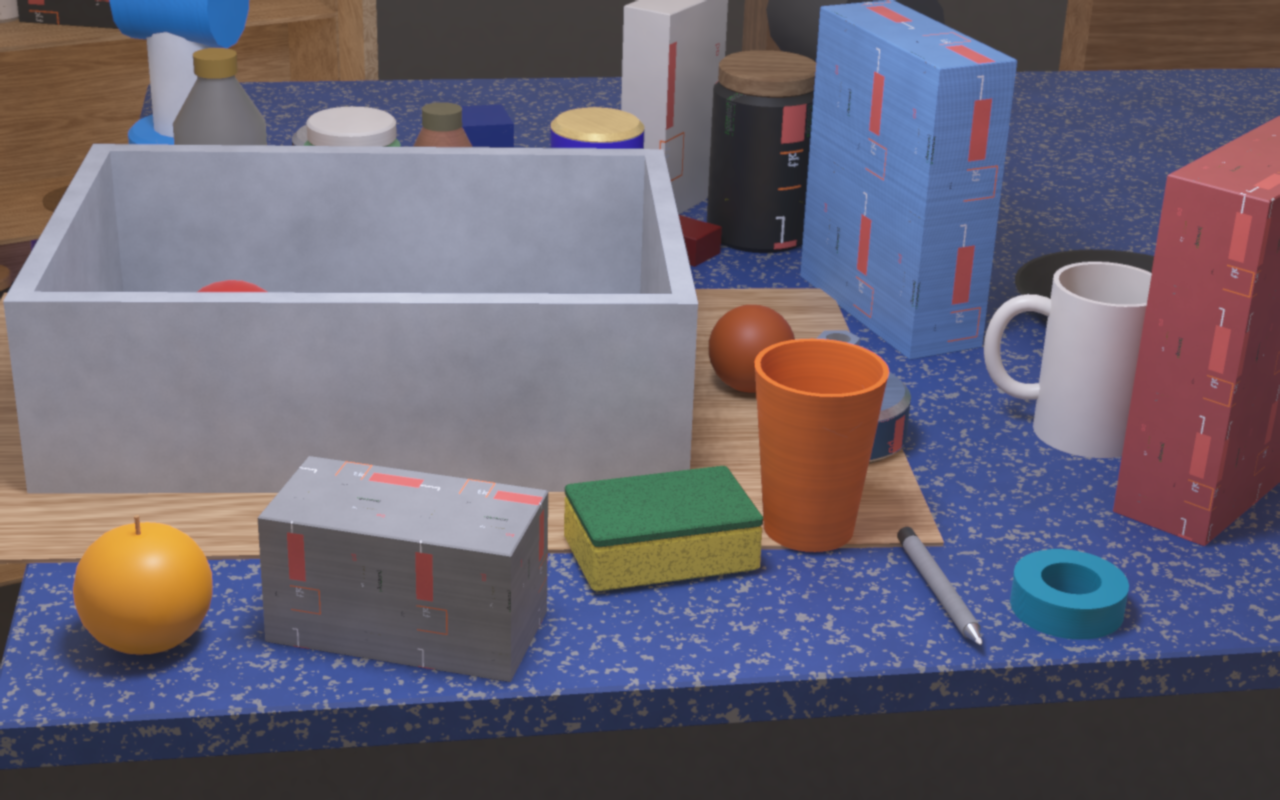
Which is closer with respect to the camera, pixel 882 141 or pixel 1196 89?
pixel 882 141

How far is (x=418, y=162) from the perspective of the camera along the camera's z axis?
128.9 centimetres

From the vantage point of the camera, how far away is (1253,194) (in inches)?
39.90

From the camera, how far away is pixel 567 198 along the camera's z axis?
1308 mm

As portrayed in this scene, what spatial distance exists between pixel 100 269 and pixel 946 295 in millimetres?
556

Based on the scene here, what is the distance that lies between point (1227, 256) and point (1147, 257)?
1.342 feet

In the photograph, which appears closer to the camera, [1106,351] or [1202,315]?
[1202,315]

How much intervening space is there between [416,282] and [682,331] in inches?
11.95

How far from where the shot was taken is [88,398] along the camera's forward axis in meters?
1.080

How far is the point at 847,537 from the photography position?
1.082 m

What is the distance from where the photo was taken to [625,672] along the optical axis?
969 millimetres

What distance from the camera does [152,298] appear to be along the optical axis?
41.77 inches

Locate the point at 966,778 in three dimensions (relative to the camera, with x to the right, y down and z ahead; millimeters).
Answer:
(374, 433, 2209)

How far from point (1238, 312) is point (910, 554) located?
0.219 metres

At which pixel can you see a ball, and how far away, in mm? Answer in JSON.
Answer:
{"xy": [744, 343], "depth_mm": 1218}

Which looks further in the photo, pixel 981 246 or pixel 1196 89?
pixel 1196 89

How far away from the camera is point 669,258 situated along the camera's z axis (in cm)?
113.7

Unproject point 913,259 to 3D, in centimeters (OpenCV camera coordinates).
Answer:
(18.2, -9.3, 128.5)
